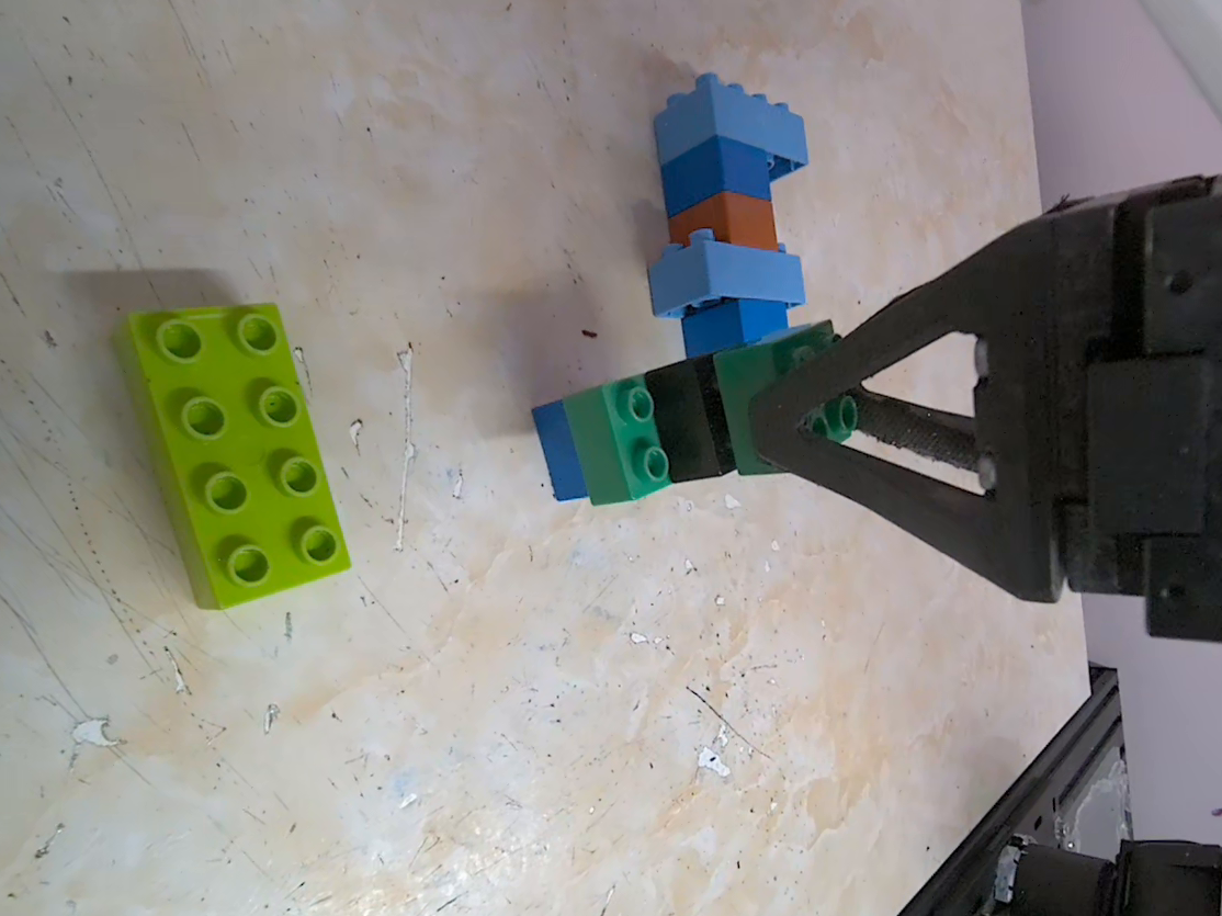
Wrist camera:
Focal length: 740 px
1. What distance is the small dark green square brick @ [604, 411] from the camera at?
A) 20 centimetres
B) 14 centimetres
A
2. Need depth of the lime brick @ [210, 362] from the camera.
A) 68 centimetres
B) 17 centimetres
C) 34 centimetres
B
